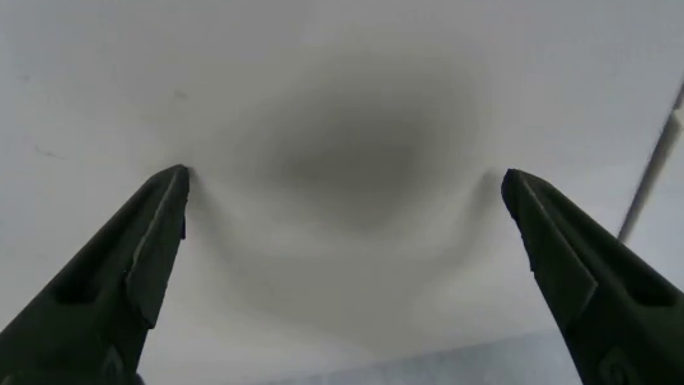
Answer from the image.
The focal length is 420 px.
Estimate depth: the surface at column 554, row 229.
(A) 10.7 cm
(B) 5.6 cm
(A)

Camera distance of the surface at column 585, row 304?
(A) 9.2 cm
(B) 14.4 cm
(A)

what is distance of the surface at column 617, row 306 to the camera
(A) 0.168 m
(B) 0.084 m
(B)

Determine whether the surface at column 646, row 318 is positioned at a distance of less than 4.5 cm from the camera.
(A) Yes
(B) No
(B)

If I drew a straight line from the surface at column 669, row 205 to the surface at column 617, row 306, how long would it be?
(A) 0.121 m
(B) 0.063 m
(A)

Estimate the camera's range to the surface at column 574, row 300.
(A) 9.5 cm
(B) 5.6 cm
(A)

